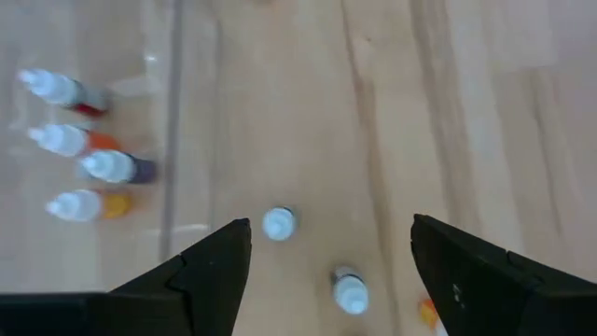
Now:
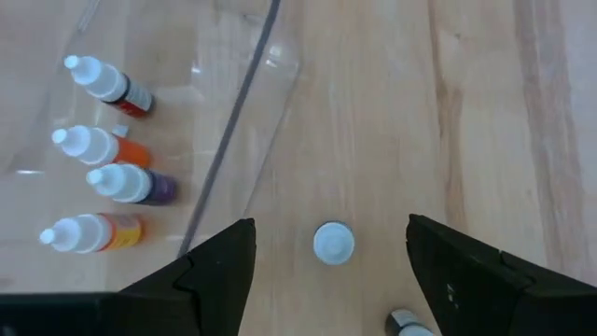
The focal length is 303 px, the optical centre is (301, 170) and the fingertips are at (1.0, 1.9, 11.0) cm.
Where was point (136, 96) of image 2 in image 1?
[90, 99]
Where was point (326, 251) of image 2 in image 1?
[272, 230]
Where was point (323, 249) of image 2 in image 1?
[270, 228]
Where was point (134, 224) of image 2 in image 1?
[121, 198]
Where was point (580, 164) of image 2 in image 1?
[468, 135]
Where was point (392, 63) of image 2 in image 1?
[316, 65]
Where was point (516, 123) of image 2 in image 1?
[418, 107]
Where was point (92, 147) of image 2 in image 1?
[67, 142]
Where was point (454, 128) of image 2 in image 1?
[371, 115]
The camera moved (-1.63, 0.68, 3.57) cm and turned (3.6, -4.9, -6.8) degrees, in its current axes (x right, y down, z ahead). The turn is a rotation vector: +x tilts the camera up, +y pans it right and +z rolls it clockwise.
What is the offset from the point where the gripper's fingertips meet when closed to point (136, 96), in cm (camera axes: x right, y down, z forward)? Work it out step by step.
Match in image 1: (90, 99)
Lens distortion: small
Corrected for the turn = (90, 99) rotated by (-3.6, 4.9, 6.8) degrees = (137, 101)
Disparity in y = 101 - 96 = 5 px, too small to triangulate
Estimated depth ≈ 16.1 cm
Right of the camera = (x - centre x) * depth / focal length = (136 - 301) * 16.1 / 303 = -8.8 cm
Down from the camera = (y - centre y) * depth / focal length = (96 - 170) * 16.1 / 303 = -3.9 cm
From the fingertips = (right, down, depth) - fingertips = (-8.8, -3.9, 16.1) - (1.0, 1.9, 11.0) = (-9.8, -5.8, 5.1) cm
Between the fingers? no
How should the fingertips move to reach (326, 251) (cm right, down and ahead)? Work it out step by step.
Match in image 1: (272, 230)
Lens distortion: small
Corrected for the turn = (272, 230) rotated by (-3.6, 4.9, 6.8) degrees = (290, 247)
Disparity in x = 290 - 326 = -36 px
Pixels from centre = 290 - 301 = -11 px
Depth = (focal length * move right - pixels from centre * move ahead) / disparity = (303 * (-1.63) - (-11) * 3.57) / (-36) = (-493.89 - (-39.27)) / (-36) = -454.62 / (-36) = 12.6 cm
Right of the camera = (x - centre x) * depth / focal length = (326 - 301) * 12.6 / 303 = 1.0 cm
Down from the camera = (y - centre y) * depth / focal length = (251 - 170) * 12.6 / 303 = 3.4 cm
From the fingertips = (right, down, depth) - fingertips = (1.0, 3.4, 12.6) - (1.0, 1.9, 11.0) = (0.0, 1.5, 1.6) cm
Between the fingers? no
